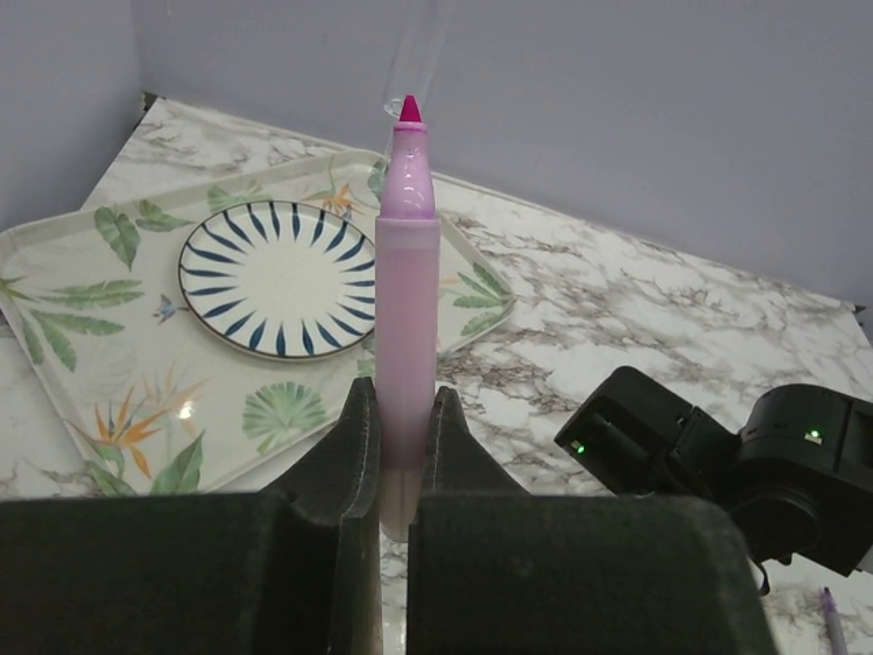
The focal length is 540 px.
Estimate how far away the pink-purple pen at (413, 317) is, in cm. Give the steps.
Real size ≈ 1.4 cm
Edges: (375, 317), (437, 317)
Size in the image = 437 - 375 = 62 px
Depth = focal length * real size / size in the image = 540 * 1.4 / 62 = 12.2 cm
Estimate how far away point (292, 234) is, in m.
0.57
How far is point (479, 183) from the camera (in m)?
0.77
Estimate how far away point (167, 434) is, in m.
0.42
